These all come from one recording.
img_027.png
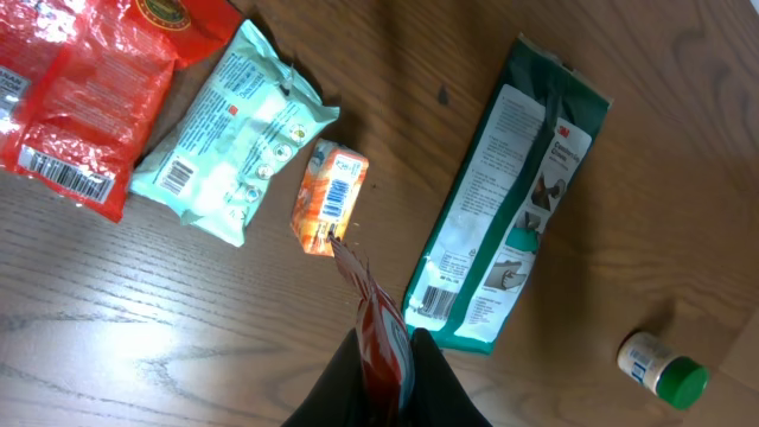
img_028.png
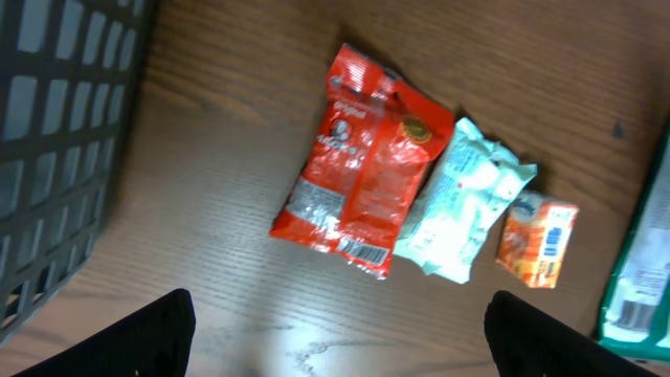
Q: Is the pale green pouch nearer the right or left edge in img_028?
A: Right
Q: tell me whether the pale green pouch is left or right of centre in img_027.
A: Left
